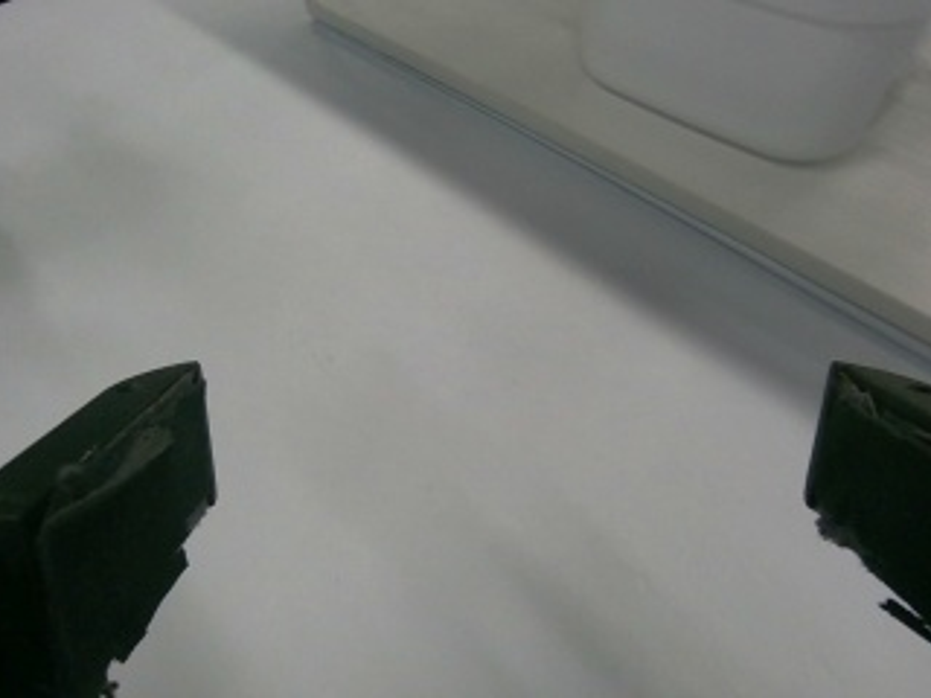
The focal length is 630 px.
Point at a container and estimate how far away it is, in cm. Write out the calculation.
Pixel: (754, 79)
Edge pixels: (600, 81), (900, 81)
Span in the image = 900 − 600 = 300 px
Physical span ≈ 10.4 cm
Depth = focal length × physical span / span in the image = 630 × 10.4 / 300 = 21.8 cm
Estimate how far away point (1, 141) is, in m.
0.299
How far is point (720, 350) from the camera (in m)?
0.205
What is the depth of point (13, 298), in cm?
23.8
